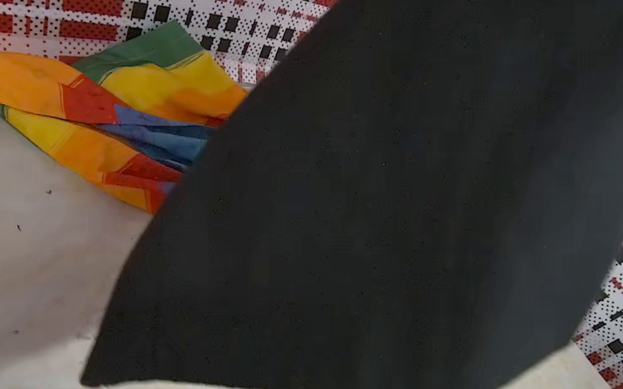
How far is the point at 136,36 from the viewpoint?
1.968ft

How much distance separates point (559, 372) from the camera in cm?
61.8

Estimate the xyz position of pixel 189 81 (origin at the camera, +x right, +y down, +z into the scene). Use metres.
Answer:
(-0.162, -0.137, 0.596)

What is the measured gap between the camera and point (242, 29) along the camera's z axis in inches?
27.10

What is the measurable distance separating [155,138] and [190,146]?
0.123 ft

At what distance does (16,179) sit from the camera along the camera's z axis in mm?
412

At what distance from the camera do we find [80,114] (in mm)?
469

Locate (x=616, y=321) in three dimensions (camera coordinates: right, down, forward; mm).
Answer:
(511, 199, 691)

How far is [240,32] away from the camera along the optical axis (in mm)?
692

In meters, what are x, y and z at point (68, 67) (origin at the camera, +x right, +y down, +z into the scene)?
(-0.276, -0.132, 0.510)

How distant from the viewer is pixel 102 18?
55.5cm

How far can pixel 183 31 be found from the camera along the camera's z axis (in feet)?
2.008

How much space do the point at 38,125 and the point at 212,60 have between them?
258 mm

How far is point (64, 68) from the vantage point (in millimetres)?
506
